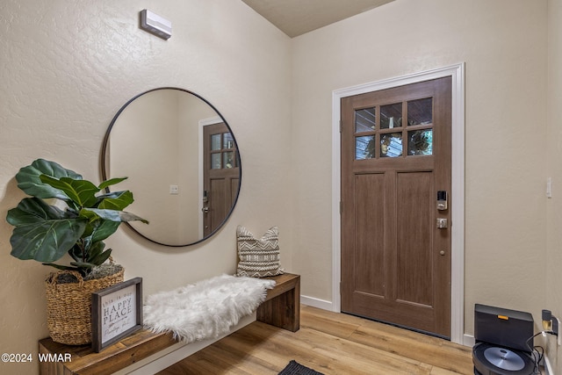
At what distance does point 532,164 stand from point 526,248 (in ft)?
1.88

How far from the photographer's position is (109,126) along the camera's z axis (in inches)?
69.7

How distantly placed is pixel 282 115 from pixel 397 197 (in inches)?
53.9

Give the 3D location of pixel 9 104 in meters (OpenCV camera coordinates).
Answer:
(-1.23, -0.37, 1.41)

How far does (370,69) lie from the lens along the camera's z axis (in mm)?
2797

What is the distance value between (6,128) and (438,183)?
8.84ft

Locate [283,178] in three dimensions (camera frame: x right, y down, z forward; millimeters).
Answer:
(22, -89, 3150)

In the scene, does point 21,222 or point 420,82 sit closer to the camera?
point 21,222

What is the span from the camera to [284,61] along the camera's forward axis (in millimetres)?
3193

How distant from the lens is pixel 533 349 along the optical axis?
6.57 feet

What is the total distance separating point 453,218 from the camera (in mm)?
2395

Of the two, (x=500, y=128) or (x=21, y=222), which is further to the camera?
(x=500, y=128)

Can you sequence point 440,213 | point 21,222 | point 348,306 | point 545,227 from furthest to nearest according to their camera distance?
point 348,306 → point 440,213 → point 545,227 → point 21,222

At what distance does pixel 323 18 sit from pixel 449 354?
2.96 metres

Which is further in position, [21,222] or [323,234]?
[323,234]

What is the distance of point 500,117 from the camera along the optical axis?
2230mm

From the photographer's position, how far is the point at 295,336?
247 centimetres

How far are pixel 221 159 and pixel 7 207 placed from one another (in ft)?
4.43

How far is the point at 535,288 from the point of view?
2.11 meters

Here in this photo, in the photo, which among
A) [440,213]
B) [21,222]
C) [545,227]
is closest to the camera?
[21,222]

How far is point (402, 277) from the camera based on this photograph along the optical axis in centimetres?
262

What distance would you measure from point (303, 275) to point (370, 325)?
80 cm

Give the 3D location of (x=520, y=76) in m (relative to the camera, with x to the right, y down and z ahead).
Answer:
(1.65, -0.76, 2.16)
